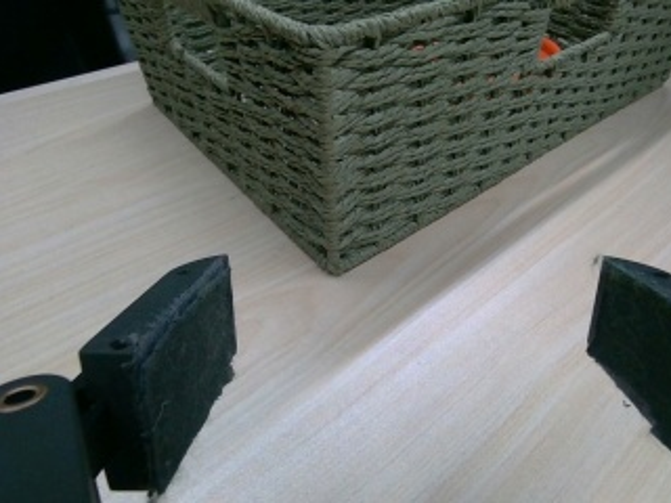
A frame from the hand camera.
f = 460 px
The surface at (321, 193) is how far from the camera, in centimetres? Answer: 21.0 centimetres
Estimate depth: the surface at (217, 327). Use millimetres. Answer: 92 millimetres
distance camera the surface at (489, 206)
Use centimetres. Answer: 27.6 centimetres
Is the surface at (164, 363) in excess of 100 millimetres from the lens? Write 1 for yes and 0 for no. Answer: 0
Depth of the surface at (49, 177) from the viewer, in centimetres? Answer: 31.5 centimetres
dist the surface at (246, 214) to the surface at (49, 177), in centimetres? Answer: 14.2 centimetres
